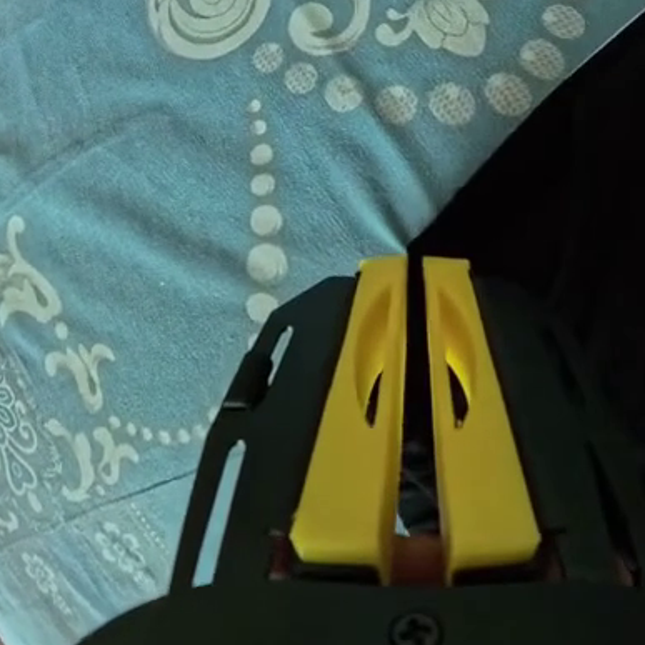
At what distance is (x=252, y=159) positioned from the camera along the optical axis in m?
0.238

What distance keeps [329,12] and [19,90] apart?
24.1 cm

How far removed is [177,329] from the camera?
0.872 ft

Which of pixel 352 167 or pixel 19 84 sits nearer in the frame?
pixel 352 167

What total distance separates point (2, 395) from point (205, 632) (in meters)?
0.365

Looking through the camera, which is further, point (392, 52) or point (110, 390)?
point (110, 390)

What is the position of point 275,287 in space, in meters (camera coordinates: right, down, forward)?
(-0.024, -0.018, 0.243)

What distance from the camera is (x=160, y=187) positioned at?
257 mm

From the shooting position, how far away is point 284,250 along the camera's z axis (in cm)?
24.0

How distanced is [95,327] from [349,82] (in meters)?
0.211

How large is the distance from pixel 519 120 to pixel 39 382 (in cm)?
34.9

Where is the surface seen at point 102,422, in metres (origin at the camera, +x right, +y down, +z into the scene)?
(-0.147, 0.067, 0.295)

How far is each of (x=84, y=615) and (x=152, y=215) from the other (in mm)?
344

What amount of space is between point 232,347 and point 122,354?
79 millimetres

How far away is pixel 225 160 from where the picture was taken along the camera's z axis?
0.242 meters

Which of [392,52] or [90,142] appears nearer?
[392,52]

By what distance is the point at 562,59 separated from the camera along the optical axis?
18.4cm

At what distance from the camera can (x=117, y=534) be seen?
12.16 inches

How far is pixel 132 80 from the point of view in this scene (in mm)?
255

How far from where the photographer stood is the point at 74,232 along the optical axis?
0.281 m

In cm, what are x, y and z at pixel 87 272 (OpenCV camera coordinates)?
(-15.0, -2.9, 28.2)
